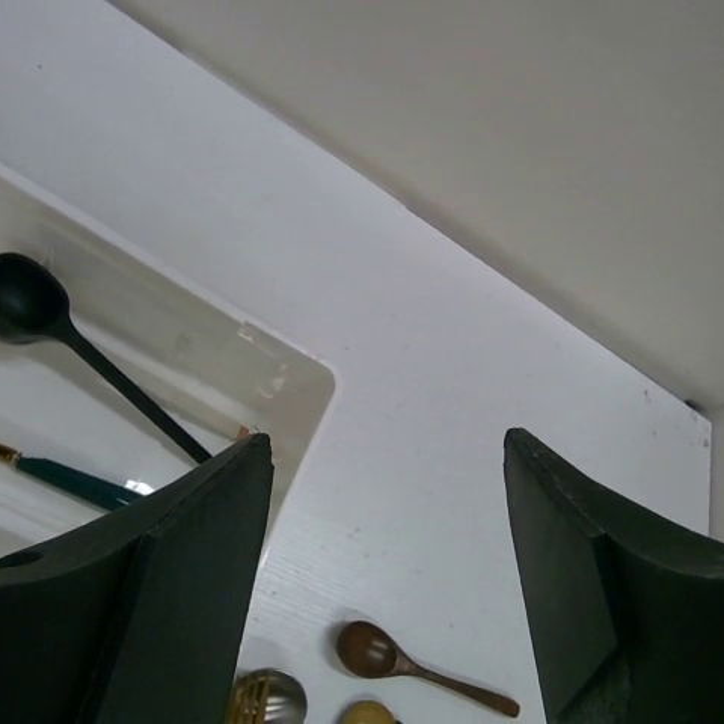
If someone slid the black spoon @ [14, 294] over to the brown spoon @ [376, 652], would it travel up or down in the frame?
down
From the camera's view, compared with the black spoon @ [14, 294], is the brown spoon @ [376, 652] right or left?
right
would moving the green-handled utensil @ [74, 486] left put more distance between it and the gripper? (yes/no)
yes
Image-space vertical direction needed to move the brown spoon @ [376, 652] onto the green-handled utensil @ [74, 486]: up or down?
up
